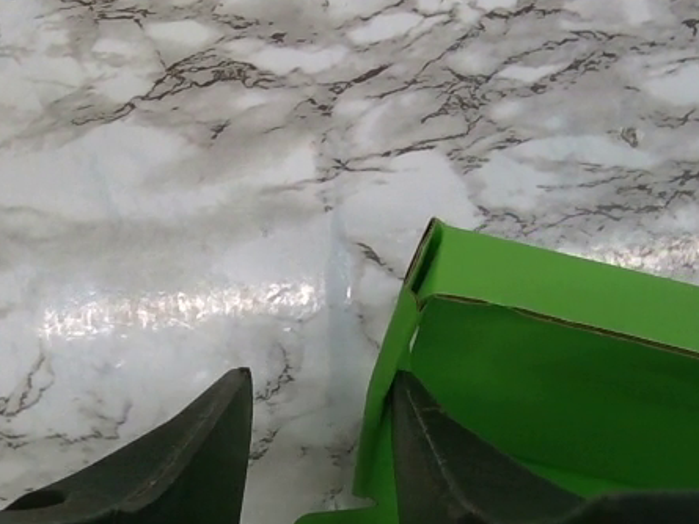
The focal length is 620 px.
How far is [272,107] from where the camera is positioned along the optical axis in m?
0.20

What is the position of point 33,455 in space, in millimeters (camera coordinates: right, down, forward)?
(-100, 61, 189)

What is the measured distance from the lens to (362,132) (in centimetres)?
20.2

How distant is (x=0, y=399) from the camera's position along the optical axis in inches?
7.54

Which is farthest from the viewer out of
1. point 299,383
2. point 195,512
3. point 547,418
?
point 299,383

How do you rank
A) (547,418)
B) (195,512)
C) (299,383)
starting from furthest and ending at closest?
(299,383) > (547,418) > (195,512)

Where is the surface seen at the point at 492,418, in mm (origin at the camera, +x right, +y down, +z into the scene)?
(40, 43, 168)

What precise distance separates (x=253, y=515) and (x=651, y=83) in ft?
0.61

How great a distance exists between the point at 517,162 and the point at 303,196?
6.9cm

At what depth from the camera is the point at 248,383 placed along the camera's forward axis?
5.40 inches

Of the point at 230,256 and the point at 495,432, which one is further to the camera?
the point at 230,256

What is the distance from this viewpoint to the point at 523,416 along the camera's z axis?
0.546 ft

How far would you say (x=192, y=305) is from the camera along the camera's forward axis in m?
0.20

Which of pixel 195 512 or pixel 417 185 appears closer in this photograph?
pixel 195 512

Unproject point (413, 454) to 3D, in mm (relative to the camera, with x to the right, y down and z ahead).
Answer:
(10, 31, 97)

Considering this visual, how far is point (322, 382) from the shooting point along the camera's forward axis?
191 millimetres

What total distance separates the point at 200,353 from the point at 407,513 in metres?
0.11

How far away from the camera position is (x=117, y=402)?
0.626 feet

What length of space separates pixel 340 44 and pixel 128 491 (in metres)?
0.17

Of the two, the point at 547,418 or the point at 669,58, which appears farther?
the point at 669,58

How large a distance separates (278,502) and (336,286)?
0.230 ft

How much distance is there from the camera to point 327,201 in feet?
0.65

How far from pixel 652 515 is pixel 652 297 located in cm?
10.9
